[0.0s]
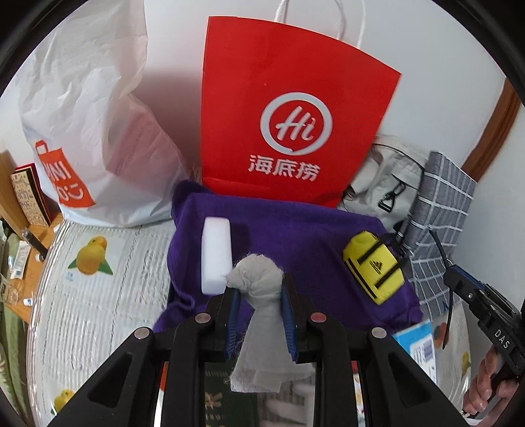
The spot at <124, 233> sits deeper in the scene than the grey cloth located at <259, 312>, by 0.14 meters.
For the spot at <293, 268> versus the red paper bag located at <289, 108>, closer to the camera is the red paper bag located at <289, 108>.
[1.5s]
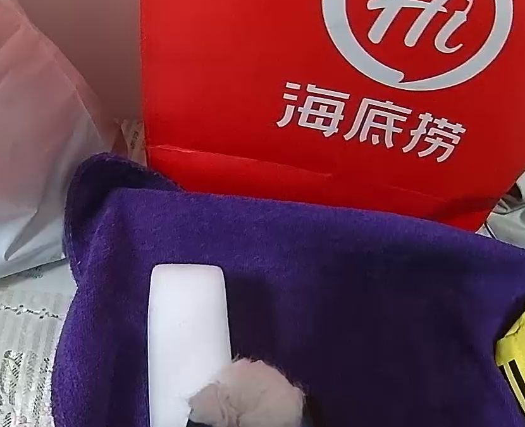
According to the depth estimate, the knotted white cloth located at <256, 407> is 0.10 meters from the camera.
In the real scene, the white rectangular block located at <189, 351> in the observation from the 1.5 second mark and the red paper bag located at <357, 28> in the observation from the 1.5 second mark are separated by 0.14 meters, point to point.
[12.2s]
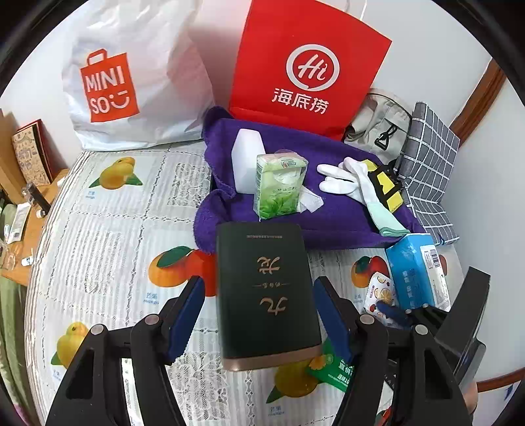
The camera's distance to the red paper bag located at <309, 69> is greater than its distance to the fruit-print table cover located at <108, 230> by 0.03 meters.
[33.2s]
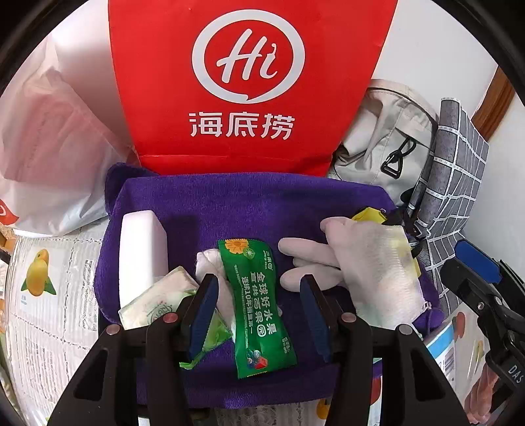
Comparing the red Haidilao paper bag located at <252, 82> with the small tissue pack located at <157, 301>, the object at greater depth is the red Haidilao paper bag.
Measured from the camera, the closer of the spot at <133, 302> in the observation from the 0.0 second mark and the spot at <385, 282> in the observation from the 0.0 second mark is the spot at <133, 302> in the observation from the 0.0 second mark.
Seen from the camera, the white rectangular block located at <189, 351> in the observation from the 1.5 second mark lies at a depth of 0.13 meters.
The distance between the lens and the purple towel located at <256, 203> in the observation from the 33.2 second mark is 0.22 meters.
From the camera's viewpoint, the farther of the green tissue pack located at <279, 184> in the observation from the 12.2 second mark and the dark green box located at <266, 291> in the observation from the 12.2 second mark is the green tissue pack.
